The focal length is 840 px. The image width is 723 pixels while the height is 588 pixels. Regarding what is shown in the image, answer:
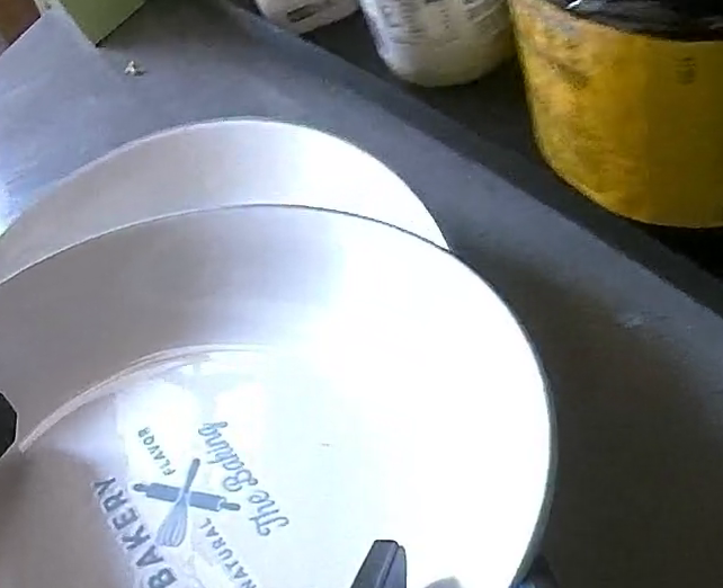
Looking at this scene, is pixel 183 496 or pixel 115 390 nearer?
pixel 183 496

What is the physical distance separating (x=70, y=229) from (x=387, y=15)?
143 millimetres

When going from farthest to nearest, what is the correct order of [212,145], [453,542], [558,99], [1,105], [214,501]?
[1,105]
[212,145]
[558,99]
[214,501]
[453,542]

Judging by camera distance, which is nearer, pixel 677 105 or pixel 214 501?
pixel 214 501

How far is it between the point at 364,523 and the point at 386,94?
20.3 cm

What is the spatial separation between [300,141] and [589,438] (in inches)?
5.43

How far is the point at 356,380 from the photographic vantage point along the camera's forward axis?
0.186m

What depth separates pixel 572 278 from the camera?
280mm

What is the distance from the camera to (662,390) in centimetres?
25.1

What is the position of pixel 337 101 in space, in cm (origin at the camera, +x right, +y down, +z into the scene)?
(-1.1, -8.2, 35.2)

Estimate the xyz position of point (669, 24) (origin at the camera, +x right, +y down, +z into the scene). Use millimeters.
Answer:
(71, -65, 180)

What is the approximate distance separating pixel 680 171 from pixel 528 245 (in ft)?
0.258

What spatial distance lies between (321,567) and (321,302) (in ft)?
0.203

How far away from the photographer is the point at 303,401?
0.618 ft

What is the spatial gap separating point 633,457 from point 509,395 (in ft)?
0.358

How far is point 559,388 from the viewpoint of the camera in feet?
0.864

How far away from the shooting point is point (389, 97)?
12.82 inches

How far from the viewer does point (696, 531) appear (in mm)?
226

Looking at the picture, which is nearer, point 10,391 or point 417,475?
point 417,475

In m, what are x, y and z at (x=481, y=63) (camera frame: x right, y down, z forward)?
(0.045, -0.090, 0.315)

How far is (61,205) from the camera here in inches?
12.15

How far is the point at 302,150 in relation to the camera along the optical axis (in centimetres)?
28.4

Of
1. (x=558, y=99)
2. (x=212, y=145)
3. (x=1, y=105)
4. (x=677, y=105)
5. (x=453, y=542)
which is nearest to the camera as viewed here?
(x=453, y=542)
